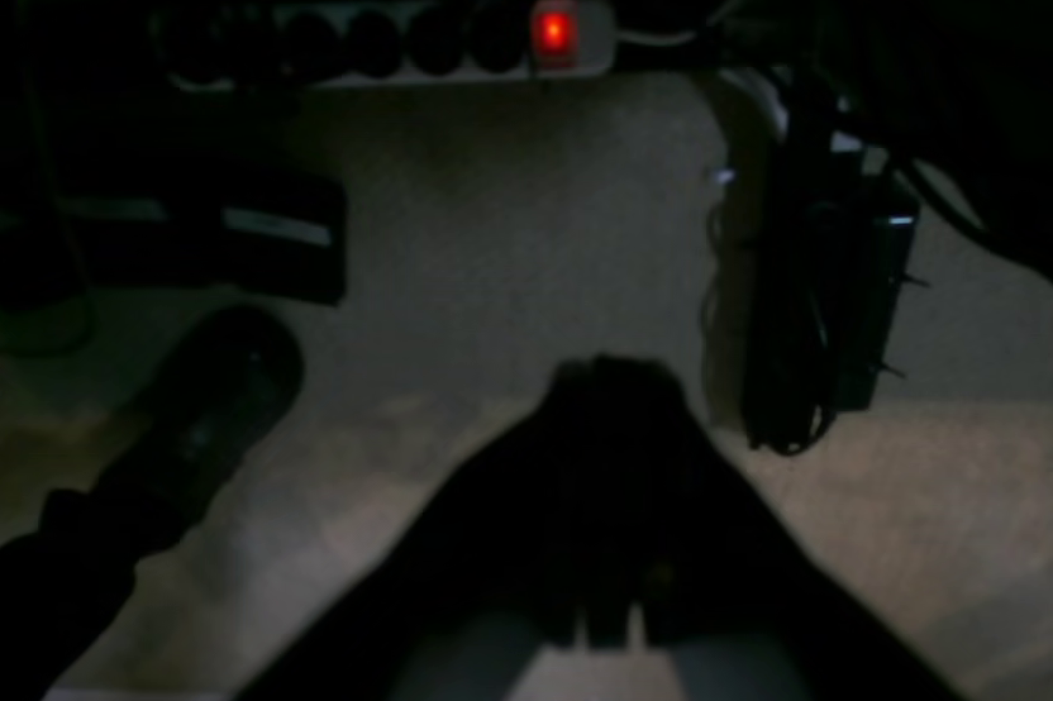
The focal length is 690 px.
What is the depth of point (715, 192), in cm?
59.5
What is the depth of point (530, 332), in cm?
69.1
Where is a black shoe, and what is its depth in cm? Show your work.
Pixel: (222, 392)
Edges: (139, 494), (277, 321)
Size in pixels = √((277 - 139)² + (494 - 321)²) = 221 px
True size ≈ 23.1 cm
Depth = focal length · true size / size in pixels = 690 · 23.1 / 221 = 72.1 cm
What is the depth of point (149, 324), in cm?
69.4
